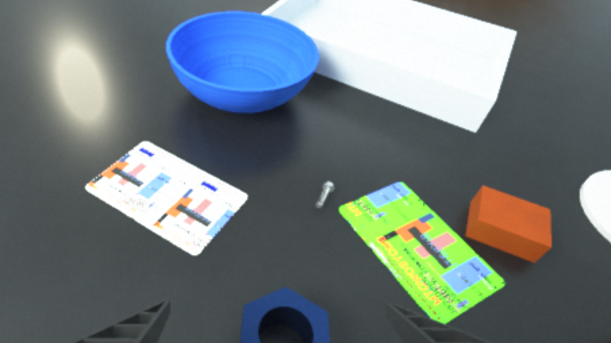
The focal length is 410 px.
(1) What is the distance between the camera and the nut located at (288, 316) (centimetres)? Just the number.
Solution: 19.0
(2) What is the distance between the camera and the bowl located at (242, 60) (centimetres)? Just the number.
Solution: 34.6
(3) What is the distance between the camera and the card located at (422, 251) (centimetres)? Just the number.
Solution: 24.4
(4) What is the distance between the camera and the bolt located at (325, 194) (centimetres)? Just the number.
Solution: 25.8
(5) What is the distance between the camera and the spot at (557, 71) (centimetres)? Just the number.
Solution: 42.9
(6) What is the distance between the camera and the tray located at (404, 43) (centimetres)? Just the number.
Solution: 41.8
